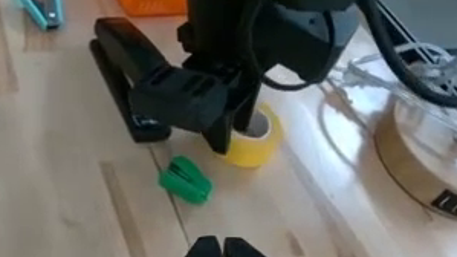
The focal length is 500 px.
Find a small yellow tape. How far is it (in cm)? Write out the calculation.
Pixel: (254, 146)
Edges: (235, 164), (278, 116)
Apparent size = sqrt((278 - 235)^2 + (164 - 116)^2) = 64 px
Real size ≈ 5.3 cm
Distance = focal length * real size / apparent size = 500 * 5.3 / 64 = 41.4 cm
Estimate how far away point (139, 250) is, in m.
0.34
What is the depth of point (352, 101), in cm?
51.7
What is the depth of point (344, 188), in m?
0.43
